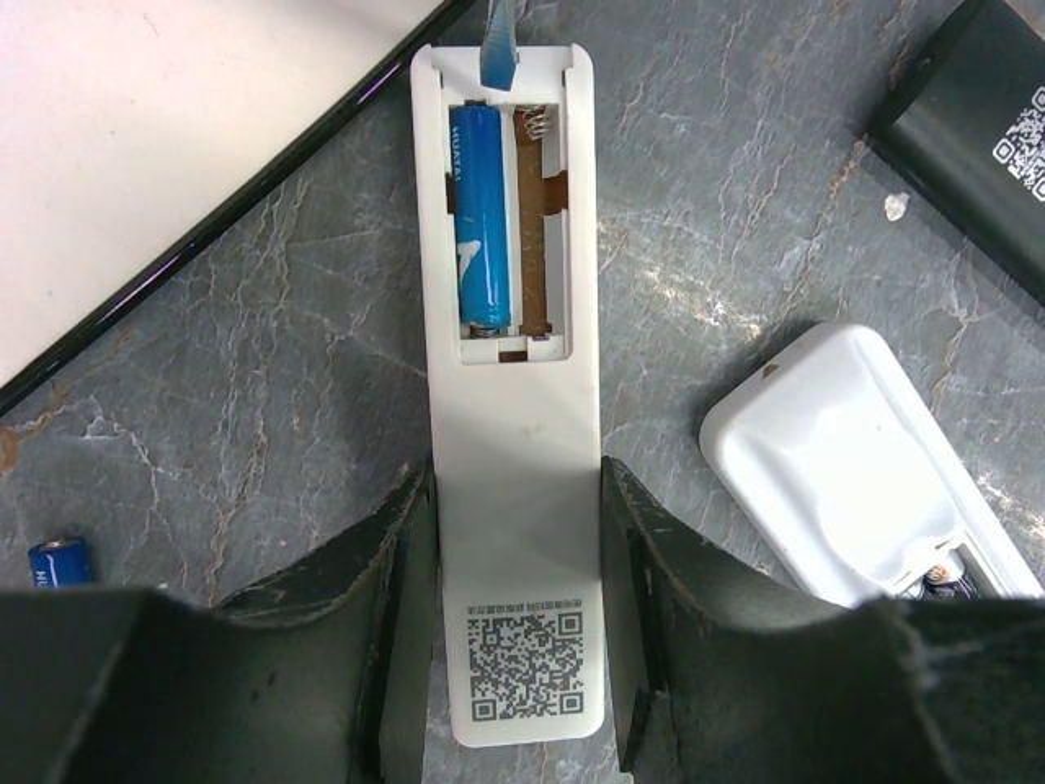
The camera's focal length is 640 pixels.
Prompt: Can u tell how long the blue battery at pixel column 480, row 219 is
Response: About 4.4 centimetres

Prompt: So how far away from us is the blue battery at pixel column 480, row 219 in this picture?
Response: About 12.4 centimetres

